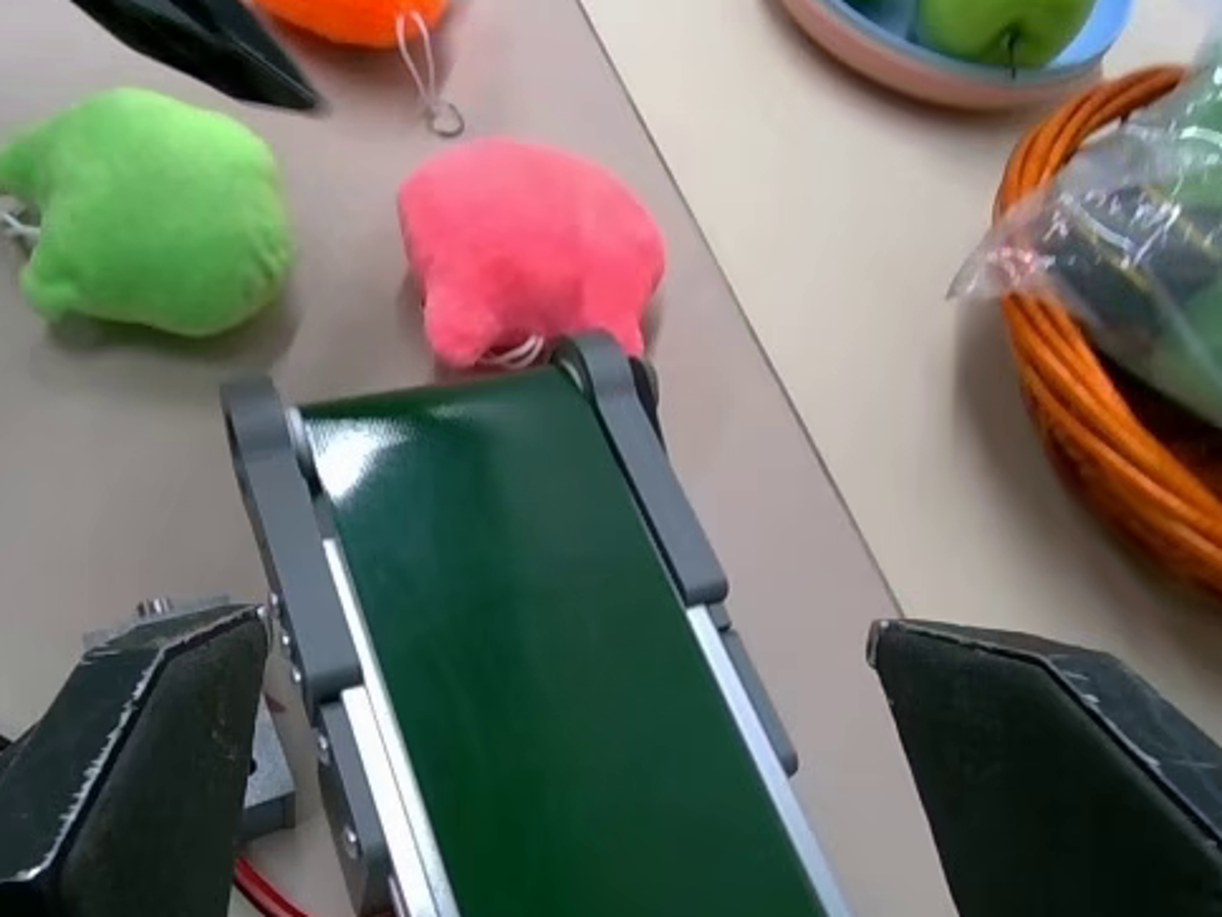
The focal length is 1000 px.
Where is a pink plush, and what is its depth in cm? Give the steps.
Position in the image: (531, 248)
Edges: (408, 260), (662, 239)
Size in the image = sqrt((662 - 408)^2 + (260 - 239)^2) = 255 px
Actual size ≈ 8.8 cm
Depth = focal length * actual size / size in the image = 1000 * 8.8 / 255 = 34.5 cm
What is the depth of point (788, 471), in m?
0.35
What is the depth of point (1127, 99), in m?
0.38
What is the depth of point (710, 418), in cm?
35.6
